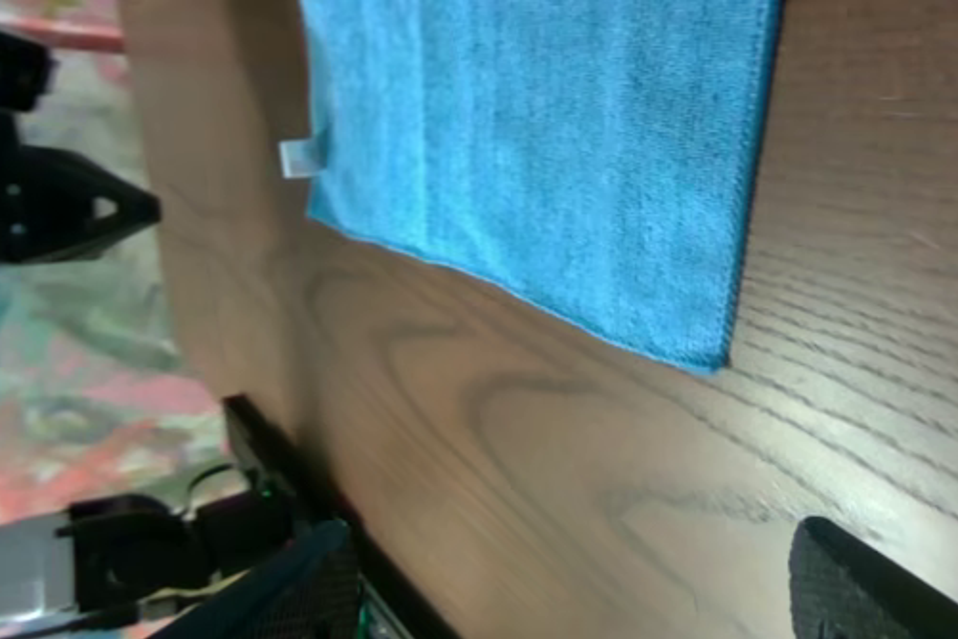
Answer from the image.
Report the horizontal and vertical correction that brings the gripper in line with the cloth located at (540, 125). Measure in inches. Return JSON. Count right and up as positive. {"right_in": -0.4, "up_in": 1.9}
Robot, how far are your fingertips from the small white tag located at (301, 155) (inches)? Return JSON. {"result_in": 13.3}
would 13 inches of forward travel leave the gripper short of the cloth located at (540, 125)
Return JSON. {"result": false}
